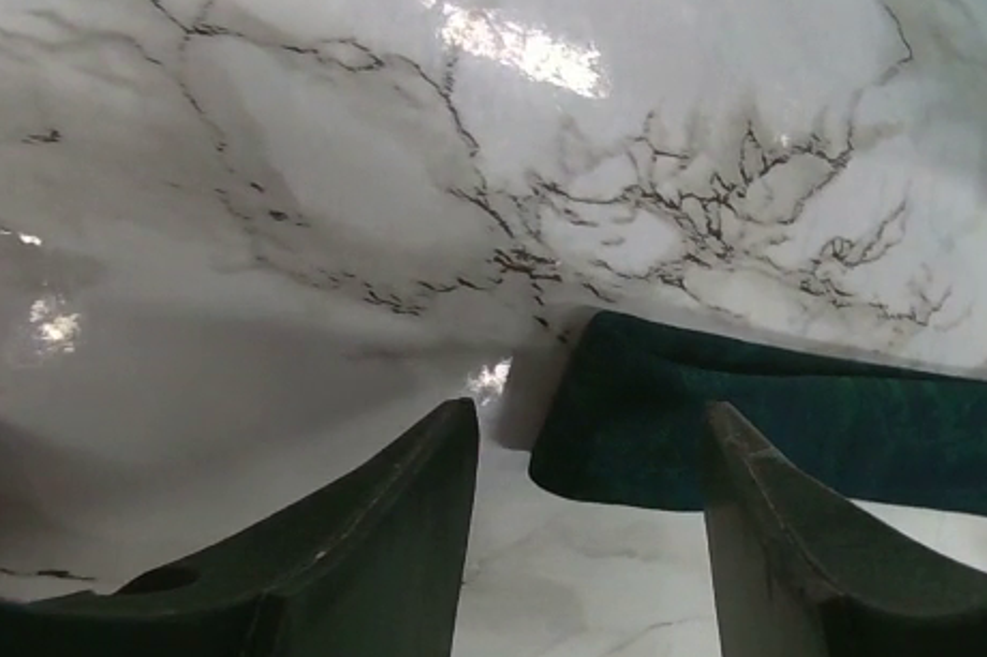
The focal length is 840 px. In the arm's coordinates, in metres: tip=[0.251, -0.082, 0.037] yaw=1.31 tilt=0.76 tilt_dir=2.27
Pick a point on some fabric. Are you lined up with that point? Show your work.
Fabric: pixel (887, 434)
Where the gripper would land if lowered vertically: (528, 378)
Gap right in the picture ~ 0.095 m
Gap up in the picture ~ -0.031 m
Picture right, in the arm's axes = (cos(yaw), sin(yaw)) = (cos(1.31), sin(1.31)) = (0.258, 0.966)
Picture up, in the arm's axes = (-sin(yaw), cos(yaw)) = (-0.966, 0.258)
Move = gap right * picture right + gap up * picture up = 0.095 * (0.258, 0.966) + (-0.031) * (-0.966, 0.258) = (0.054, 0.084) m
Target = tip + move = (0.251, -0.082) + (0.054, 0.084) = (0.305, 0.002) m
Distance to move = sqrt(0.054**2 + 0.084**2) = 0.100 m
Lined up (within 0.02 m)? 0.100 >= 0.02, so no
